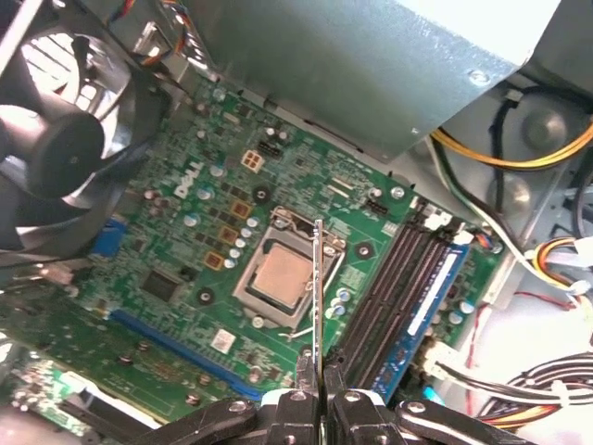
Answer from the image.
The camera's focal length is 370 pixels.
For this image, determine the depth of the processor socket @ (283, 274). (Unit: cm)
23.6 centimeters
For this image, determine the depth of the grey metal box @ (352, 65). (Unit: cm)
14.6 centimeters
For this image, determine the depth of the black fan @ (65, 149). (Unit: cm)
13.6 centimeters
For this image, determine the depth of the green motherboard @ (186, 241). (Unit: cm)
24.2 centimeters
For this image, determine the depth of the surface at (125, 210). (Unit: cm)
23.7 centimeters
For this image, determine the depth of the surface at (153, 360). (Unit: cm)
20.8 centimeters
